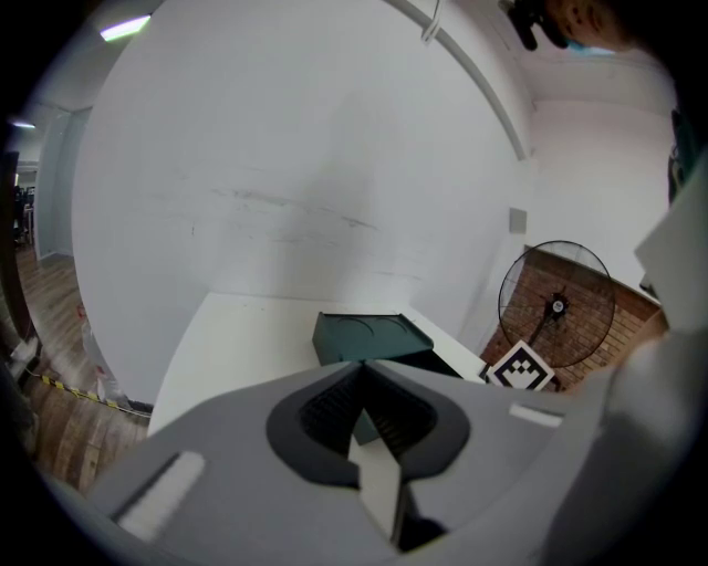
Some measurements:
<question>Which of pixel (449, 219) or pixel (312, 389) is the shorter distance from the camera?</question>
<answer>Pixel (312, 389).</answer>
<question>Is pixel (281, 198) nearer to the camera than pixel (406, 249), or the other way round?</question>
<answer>Pixel (281, 198).</answer>
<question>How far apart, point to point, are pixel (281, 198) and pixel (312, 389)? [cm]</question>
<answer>46.4 centimeters.</answer>
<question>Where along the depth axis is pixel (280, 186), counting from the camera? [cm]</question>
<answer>38.2 centimeters.</answer>
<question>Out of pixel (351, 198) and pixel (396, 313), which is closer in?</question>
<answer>Pixel (351, 198).</answer>
